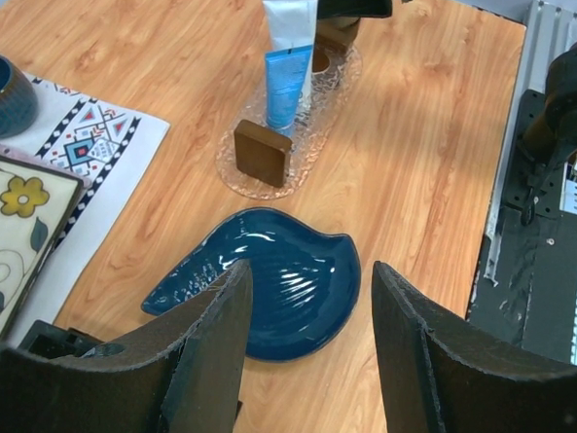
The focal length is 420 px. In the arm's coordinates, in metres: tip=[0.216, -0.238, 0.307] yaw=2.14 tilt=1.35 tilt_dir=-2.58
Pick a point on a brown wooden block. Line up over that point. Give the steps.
Brown wooden block: pixel (263, 146)
Where the gripper would land: (293, 372)
Offset right in the image ≈ -0.040 m
Offset up in the image ≈ 0.208 m
Image right, in the arm's axes = (cos(yaw), sin(yaw)) = (cos(2.14), sin(2.14)) = (-0.539, 0.842)
Image up, in the arm's axes = (-sin(yaw), cos(yaw)) = (-0.842, -0.539)
Move = offset right × image right + offset up × image up = -0.040 × (-0.539, 0.842) + 0.208 × (-0.842, -0.539) = (-0.154, -0.146) m
Goal = tip + move = (0.216, -0.238) + (-0.154, -0.146) = (0.062, -0.384) m
Length of the move = √((-0.154)² + (-0.146)²) = 0.212 m
Lined up before moving (within 0.02 m)? 0.212 ≥ 0.02, so no
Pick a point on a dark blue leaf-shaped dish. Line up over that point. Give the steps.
Dark blue leaf-shaped dish: pixel (306, 270)
Where the gripper would land: (293, 372)
Offset right in the image ≈ 0.008 m
Offset up in the image ≈ 0.097 m
Image right, in the arm's axes = (cos(yaw), sin(yaw)) = (cos(2.14), sin(2.14)) = (-0.539, 0.842)
Image up, in the arm's axes = (-sin(yaw), cos(yaw)) = (-0.842, -0.539)
Move = offset right × image right + offset up × image up = 0.008 × (-0.539, 0.842) + 0.097 × (-0.842, -0.539) = (-0.086, -0.046) m
Goal = tip + move = (0.216, -0.238) + (-0.086, -0.046) = (0.130, -0.284) m
Length of the move = √((-0.086)² + (-0.046)²) = 0.098 m
Lined up before moving (within 0.02 m)? 0.098 ≥ 0.02, so no
